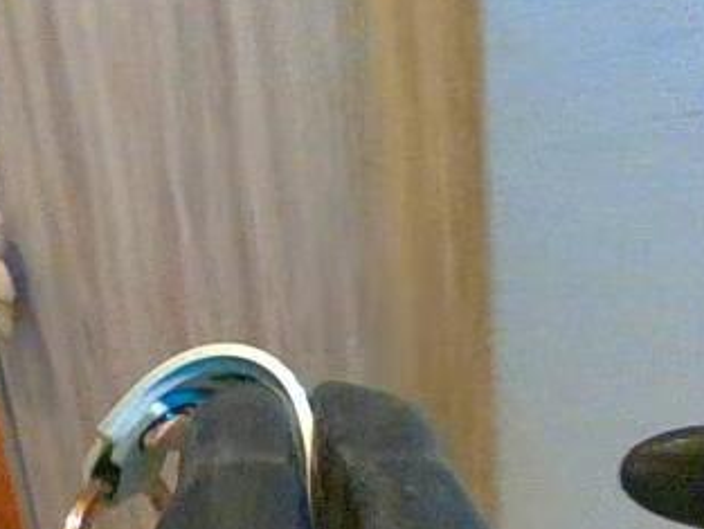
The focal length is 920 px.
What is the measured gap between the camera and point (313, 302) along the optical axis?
68.8 cm

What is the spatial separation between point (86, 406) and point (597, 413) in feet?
1.614

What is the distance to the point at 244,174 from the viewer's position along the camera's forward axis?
68.2 centimetres

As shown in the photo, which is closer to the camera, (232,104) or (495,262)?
(495,262)

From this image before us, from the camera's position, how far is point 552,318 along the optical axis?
0.463 meters

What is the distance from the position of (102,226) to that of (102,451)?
66.7cm

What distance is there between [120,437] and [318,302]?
23.25 inches

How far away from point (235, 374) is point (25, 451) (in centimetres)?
80.9

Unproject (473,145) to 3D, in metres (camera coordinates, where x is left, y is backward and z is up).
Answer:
(-0.058, -0.471, 0.058)

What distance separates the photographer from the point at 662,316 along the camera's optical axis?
442 millimetres

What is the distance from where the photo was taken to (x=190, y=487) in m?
0.074

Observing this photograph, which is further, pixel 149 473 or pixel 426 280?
pixel 426 280

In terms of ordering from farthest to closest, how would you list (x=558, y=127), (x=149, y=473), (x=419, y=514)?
(x=558, y=127) > (x=149, y=473) > (x=419, y=514)

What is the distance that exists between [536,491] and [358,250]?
0.237 m

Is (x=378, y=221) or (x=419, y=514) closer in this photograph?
(x=419, y=514)

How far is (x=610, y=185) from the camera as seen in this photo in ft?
1.430

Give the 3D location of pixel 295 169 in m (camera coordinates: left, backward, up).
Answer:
(0.042, -0.667, 0.066)

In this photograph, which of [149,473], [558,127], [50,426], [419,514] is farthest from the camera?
[50,426]

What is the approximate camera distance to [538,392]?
476mm

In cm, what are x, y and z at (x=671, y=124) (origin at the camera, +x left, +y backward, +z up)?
(-13.5, -41.9, 5.8)

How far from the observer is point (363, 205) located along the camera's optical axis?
656 mm

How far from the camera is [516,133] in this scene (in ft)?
1.469

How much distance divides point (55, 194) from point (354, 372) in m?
0.293
